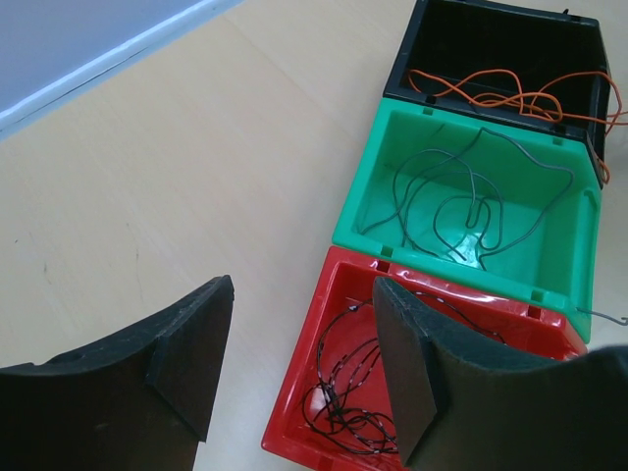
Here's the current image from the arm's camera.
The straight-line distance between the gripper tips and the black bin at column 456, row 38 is twenty-nine centimetres.
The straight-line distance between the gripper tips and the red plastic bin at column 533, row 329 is fifteen centimetres.
